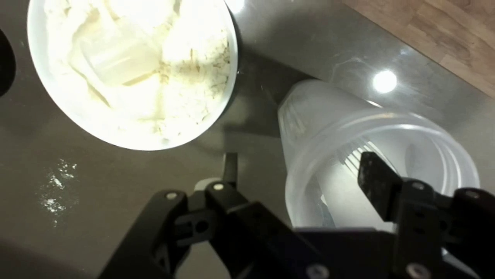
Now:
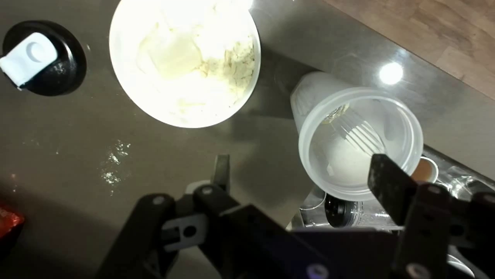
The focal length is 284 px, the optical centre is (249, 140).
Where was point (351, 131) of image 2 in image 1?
[351, 155]
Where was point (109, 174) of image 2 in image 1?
[51, 201]
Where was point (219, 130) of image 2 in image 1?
[187, 150]
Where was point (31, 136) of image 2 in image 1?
out of view
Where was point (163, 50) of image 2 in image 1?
[105, 47]
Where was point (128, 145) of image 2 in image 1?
[74, 165]
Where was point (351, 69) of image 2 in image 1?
[355, 77]
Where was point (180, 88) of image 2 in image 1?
[131, 97]
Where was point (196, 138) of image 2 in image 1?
[160, 158]
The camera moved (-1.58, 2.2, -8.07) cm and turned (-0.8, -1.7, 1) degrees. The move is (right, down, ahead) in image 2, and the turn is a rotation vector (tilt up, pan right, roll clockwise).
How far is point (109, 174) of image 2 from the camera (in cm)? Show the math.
Same point in image 1: (51, 201)
Lens distortion: small
Without the rotation = (51, 201) rotated by (0.8, 1.7, -1) degrees = (65, 199)
Shift in x = 65 - 109 = -44 px
Pixels from centre = 65 - 249 = -184 px
Depth = (focal length * move right - pixels from centre * move ahead) / shift = (284 * (-1.58) - (-184) * (-8.07)) / (-44) = (-448.72 - 1484.88) / (-44) = -1933.6 / (-44) = 43.9 cm
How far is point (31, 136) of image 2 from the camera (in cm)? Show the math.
Same point in image 1: out of view, so can't triangulate
Depth by eye ≈ 42.2 cm
